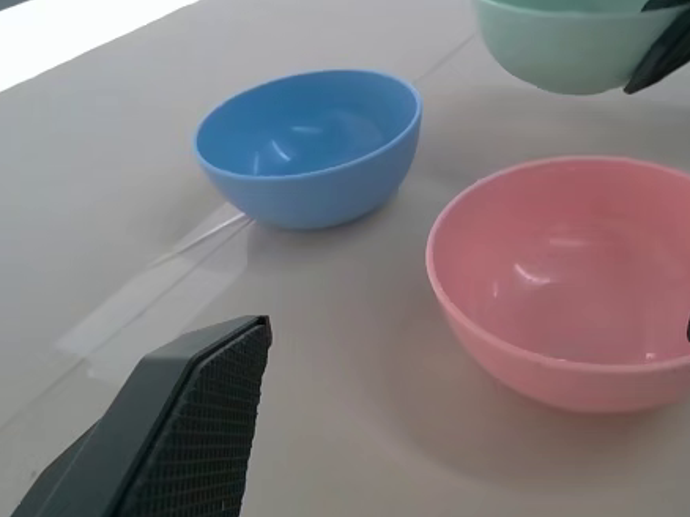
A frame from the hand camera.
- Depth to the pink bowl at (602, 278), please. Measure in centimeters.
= 29.1
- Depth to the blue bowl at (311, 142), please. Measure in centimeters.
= 41.3
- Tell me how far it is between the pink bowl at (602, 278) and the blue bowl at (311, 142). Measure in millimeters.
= 220
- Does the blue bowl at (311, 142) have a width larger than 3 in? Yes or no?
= yes
